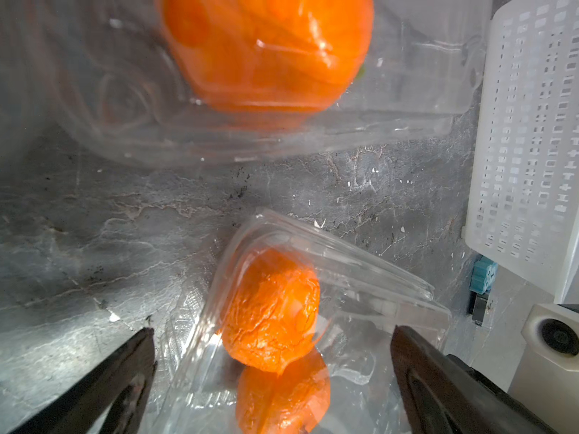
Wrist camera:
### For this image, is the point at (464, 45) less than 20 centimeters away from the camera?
No.

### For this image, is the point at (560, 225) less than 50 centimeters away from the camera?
Yes.

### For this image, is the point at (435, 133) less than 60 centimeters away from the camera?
Yes.

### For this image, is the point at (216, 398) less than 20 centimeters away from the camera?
Yes.

